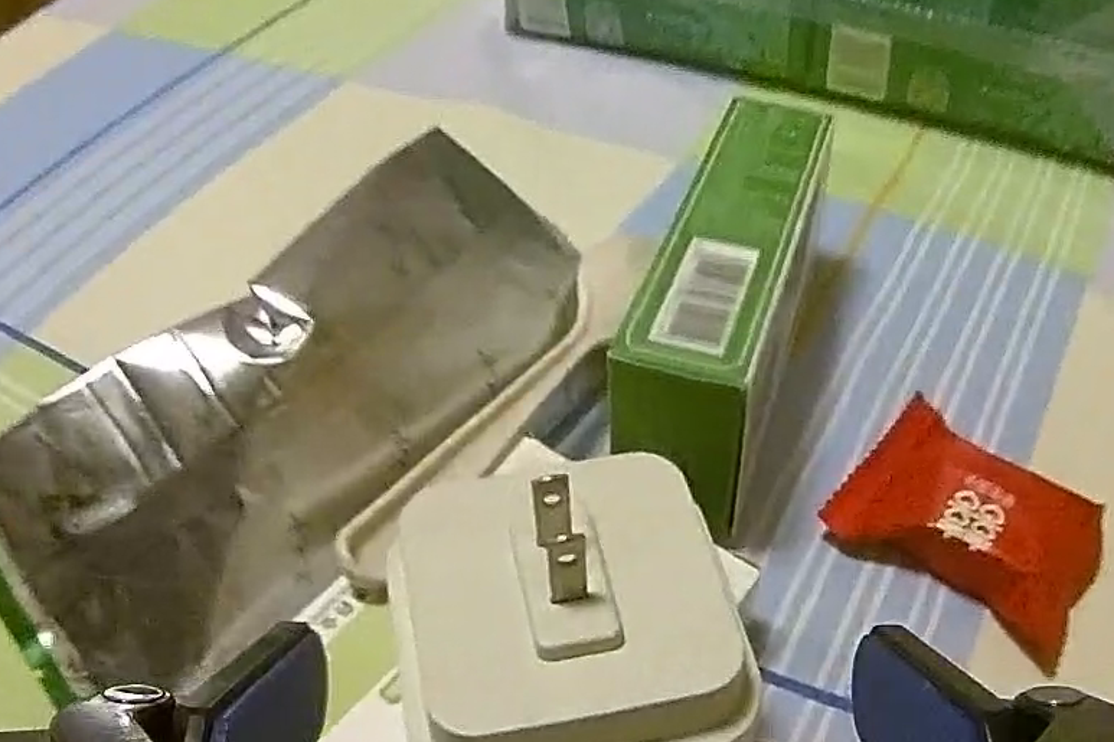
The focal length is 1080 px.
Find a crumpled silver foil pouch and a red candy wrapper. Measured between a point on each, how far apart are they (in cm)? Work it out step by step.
Crumpled silver foil pouch: pixel (263, 398), depth: about 22.1 cm
Red candy wrapper: pixel (969, 528), depth: about 23.4 cm
Difference in the image plane: about 15.8 cm
Depth difference = 23.4 - 22.1 = 1.3 cm
Straight-line distance = sqrt(difference in the image plane^2 + depth difference^2) = sqrt(15.8^2 + 1.3^2) = 15.9 cm
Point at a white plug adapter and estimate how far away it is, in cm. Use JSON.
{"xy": [580, 636], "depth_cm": 17.7}
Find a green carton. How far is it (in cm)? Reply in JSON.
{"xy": [724, 311], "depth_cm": 23.4}
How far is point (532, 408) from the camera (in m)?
0.261
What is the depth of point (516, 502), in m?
0.198
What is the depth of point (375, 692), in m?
0.204
